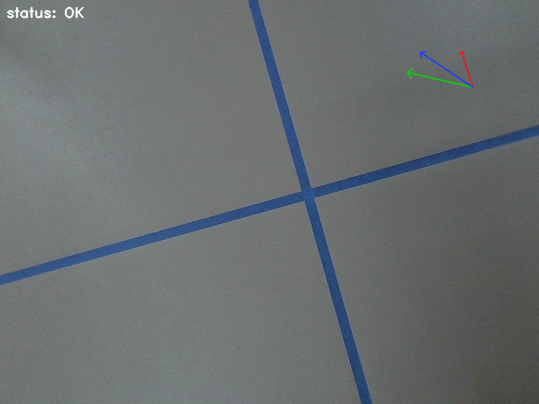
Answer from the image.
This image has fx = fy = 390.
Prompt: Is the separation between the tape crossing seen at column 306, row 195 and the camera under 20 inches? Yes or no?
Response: yes

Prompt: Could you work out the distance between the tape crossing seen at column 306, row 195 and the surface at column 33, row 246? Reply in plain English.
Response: Best guess: 11.5 inches.

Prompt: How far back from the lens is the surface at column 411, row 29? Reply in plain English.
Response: The depth is 15.4 inches.

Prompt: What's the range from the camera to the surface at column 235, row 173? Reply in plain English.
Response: Its depth is about 15.7 inches.

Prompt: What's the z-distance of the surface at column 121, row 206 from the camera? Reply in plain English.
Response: I'd estimate 16.0 inches.

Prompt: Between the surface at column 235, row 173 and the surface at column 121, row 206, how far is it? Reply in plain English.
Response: approx 4.9 inches

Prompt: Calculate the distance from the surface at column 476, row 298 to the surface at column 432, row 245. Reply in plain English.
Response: Looks like 2.5 inches.

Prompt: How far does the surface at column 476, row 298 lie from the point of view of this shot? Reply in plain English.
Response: It's about 14.8 inches away.

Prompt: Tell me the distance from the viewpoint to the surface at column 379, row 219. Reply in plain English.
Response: Roughly 15.2 inches.

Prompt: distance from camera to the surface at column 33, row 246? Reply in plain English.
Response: Around 16.3 inches.

